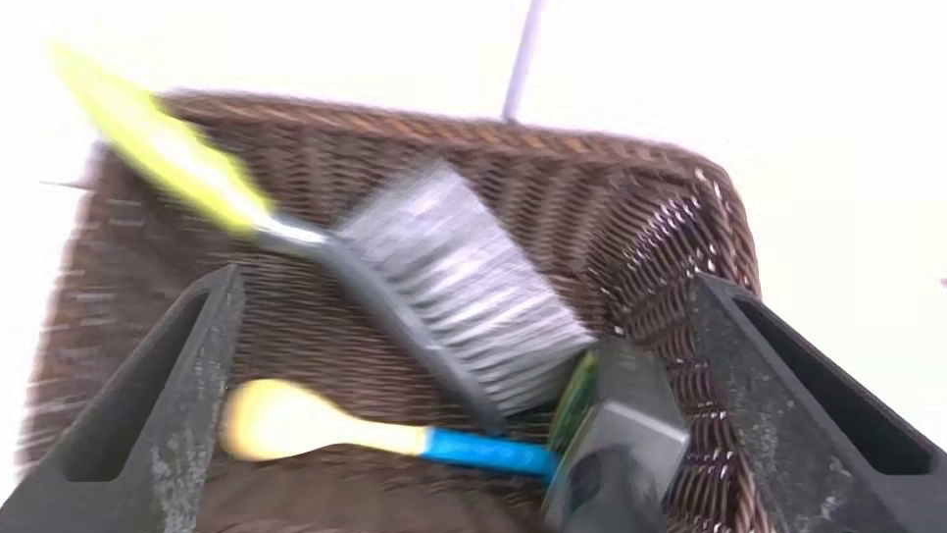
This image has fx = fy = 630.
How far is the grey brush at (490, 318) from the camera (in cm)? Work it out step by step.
Actual size ~ 13.1 cm
Edges: (358, 208), (566, 381)
Apparent size = sqrt((566 - 358)**2 + (381 - 208)**2) = 271 px
Depth = focal length * actual size / apparent size = 630 * 13.1 / 271 = 30.5 cm
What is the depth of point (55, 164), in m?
0.384
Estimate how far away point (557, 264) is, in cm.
37.4
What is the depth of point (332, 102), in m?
0.298
